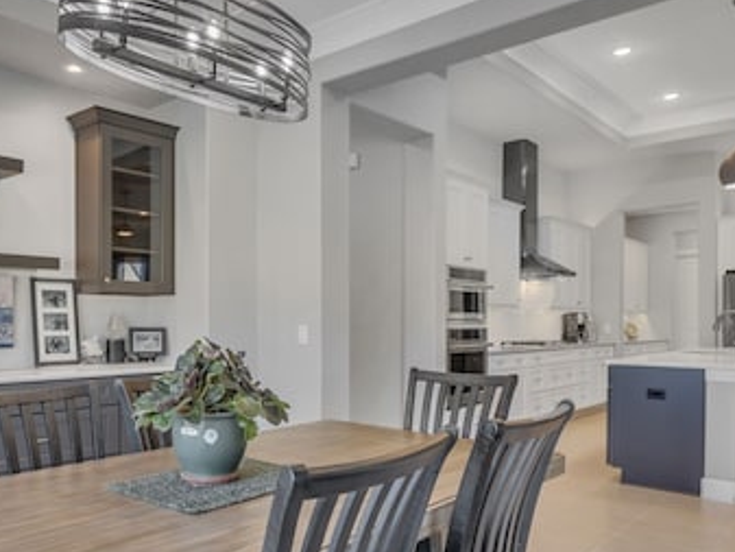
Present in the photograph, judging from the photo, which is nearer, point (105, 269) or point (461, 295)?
point (105, 269)

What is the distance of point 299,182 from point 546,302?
16.2 ft

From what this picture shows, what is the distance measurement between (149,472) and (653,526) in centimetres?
308

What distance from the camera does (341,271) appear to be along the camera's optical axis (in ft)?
13.7

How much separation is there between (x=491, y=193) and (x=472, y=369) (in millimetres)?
2551

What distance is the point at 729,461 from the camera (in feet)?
14.4

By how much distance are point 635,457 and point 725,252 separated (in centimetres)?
413

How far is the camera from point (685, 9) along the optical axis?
15.5 ft

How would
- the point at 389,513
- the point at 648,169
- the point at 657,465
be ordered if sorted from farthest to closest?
the point at 648,169 > the point at 657,465 > the point at 389,513

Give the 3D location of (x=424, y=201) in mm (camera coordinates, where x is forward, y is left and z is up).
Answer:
(5084, -394, 531)

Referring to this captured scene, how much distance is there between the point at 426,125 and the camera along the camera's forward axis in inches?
198

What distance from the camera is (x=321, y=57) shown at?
13.3 ft

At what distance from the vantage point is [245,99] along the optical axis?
6.97ft

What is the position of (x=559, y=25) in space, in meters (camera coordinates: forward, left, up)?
(3.47, -0.90, 1.19)

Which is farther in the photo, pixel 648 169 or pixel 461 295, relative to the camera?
pixel 648 169

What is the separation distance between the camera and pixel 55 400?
6.99ft

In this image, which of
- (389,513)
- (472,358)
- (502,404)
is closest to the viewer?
(389,513)

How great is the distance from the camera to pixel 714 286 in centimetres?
799

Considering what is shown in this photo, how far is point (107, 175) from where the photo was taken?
3969mm

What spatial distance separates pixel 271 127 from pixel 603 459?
3705mm

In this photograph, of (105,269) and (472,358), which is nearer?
(105,269)

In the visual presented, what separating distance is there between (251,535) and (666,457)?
3.98 metres

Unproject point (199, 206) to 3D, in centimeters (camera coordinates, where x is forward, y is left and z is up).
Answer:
(422, 107, 43)
